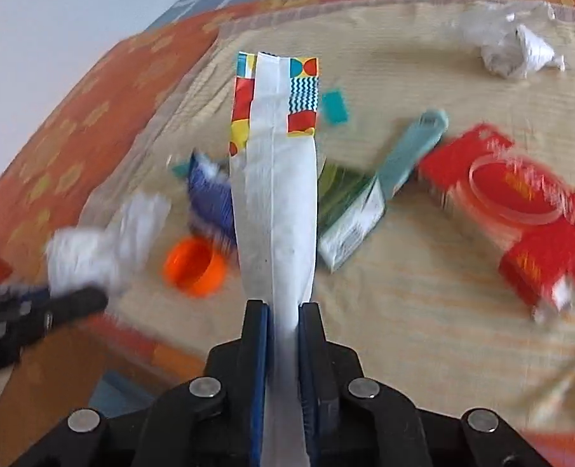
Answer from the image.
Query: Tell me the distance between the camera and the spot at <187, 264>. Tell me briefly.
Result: 31.8 cm or so.
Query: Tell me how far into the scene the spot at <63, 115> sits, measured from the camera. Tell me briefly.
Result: That's 74.4 cm.
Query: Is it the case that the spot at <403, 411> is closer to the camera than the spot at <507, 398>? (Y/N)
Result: Y
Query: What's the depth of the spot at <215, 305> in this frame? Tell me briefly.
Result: The spot at <215, 305> sits about 30.0 cm away.
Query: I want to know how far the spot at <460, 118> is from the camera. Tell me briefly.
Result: Somewhere near 31.5 cm.
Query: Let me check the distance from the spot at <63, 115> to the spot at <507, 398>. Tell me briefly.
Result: ~91.4 cm
